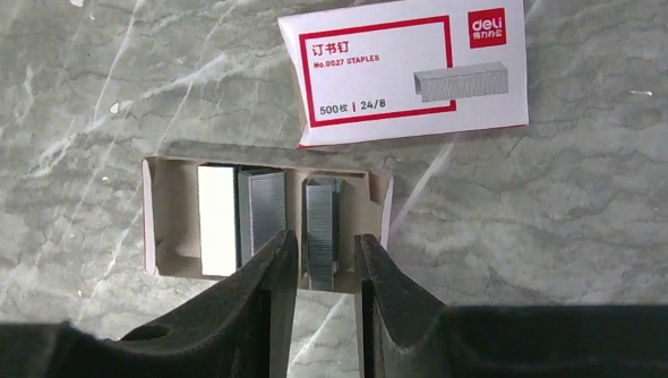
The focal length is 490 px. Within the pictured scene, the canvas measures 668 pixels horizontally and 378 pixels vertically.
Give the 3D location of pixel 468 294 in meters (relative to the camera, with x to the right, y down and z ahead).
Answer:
(0.045, 0.035, 0.164)

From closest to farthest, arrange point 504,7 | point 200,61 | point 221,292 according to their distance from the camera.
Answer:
point 221,292
point 504,7
point 200,61

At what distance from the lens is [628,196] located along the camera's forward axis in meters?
0.151

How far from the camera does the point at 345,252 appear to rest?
164mm

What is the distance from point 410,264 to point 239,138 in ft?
0.230

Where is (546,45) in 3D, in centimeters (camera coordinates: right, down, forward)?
(6.3, -4.3, 14.5)

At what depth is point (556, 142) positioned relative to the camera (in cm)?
15.0

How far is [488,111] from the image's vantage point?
14.0 cm

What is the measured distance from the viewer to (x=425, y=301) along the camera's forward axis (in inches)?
3.56

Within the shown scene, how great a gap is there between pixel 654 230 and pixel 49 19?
0.675 feet

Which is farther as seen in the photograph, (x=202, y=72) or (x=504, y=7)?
(x=202, y=72)

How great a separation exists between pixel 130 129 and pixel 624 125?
6.19 inches

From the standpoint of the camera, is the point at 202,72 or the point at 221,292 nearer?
the point at 221,292

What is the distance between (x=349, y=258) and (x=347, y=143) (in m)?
0.041

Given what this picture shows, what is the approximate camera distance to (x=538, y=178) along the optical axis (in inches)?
6.03

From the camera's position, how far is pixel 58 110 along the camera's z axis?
16.5cm

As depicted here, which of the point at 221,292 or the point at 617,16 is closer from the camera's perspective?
the point at 221,292

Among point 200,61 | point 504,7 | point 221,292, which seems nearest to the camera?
point 221,292

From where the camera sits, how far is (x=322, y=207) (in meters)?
0.158

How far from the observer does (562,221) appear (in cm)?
15.5

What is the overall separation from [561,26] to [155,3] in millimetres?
124

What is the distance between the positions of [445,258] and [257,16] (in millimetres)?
98

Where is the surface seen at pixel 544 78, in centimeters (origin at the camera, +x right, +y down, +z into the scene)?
(6.4, -3.3, 14.7)
